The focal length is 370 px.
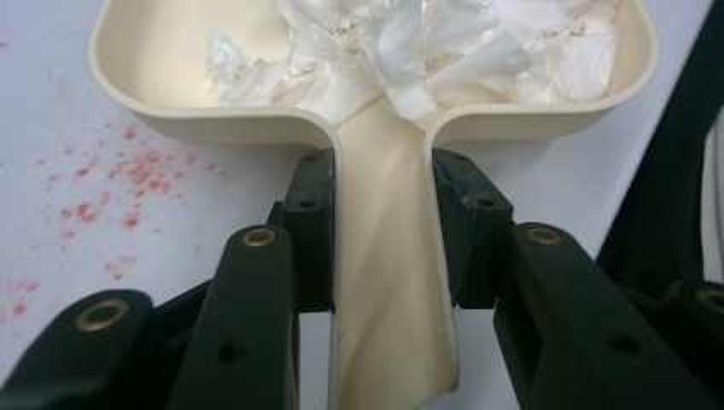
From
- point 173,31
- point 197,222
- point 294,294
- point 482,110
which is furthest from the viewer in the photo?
point 197,222

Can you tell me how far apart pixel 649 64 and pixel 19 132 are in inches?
9.13

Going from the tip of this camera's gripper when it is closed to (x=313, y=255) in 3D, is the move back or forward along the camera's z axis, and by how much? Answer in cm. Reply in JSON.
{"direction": "back", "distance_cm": 3.1}

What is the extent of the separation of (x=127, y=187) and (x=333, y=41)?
10.2cm

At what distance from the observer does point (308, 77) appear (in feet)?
0.373

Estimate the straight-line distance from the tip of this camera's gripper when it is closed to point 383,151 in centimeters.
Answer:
1.3

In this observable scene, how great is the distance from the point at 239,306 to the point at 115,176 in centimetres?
12.7

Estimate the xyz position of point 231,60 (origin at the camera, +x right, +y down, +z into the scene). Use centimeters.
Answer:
(-4.3, -4.8, 12.1)

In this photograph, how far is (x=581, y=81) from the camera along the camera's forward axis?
117 mm

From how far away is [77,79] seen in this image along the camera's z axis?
0.519 feet

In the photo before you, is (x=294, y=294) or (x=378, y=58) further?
(x=378, y=58)

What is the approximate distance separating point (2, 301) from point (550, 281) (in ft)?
0.625

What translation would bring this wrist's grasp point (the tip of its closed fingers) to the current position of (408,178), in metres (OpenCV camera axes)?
(0.009, -0.003, 0.003)

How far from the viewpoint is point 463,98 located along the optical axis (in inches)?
4.50

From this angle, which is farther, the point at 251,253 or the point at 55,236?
the point at 55,236

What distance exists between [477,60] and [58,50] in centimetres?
17.7

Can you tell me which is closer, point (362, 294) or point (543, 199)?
point (362, 294)

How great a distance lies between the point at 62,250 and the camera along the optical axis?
145mm

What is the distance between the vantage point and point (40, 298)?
14.2 centimetres

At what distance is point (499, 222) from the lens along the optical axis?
73mm

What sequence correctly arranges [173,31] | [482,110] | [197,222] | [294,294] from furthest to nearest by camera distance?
[197,222] → [173,31] → [482,110] → [294,294]

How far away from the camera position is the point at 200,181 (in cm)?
14.7

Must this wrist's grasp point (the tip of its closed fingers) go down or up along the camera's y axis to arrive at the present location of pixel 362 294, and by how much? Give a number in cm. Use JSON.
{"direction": "down", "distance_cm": 3.0}

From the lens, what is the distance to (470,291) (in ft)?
0.249

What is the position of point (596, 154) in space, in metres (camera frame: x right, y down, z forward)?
(0.091, -0.020, 0.143)

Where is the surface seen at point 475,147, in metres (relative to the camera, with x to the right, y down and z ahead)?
(0.044, -0.022, 0.143)

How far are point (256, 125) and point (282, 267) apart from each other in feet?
0.165
